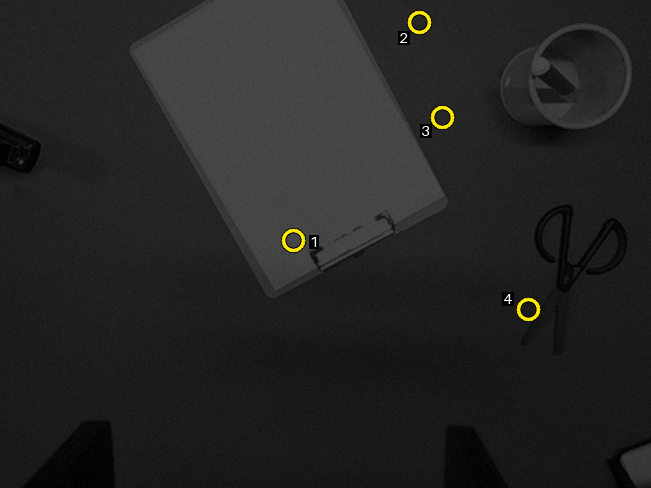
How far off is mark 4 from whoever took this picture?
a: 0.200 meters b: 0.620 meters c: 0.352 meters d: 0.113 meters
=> b
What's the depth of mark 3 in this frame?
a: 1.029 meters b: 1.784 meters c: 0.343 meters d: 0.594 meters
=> d
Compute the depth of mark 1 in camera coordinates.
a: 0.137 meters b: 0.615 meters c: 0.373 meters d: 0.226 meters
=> b
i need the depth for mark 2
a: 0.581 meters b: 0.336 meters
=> a
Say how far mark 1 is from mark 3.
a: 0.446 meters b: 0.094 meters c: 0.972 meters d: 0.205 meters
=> d
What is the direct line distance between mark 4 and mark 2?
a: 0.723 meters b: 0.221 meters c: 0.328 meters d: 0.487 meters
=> c
